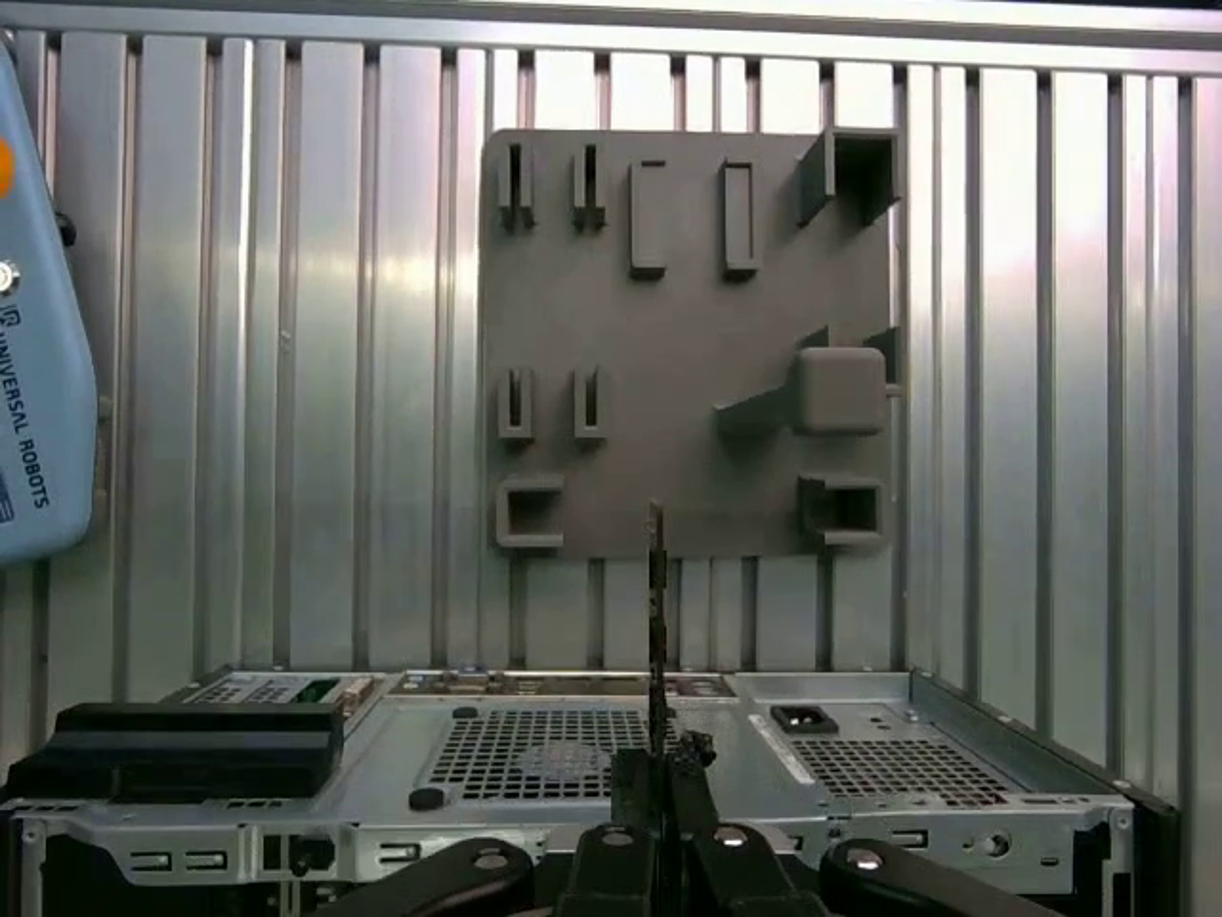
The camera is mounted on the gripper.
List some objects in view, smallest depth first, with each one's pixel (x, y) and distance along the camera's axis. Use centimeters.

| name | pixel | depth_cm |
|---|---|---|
| silver metal computer case | [432, 761] | 26.0 |
| gray plastic fixture board | [697, 325] | 38.3 |

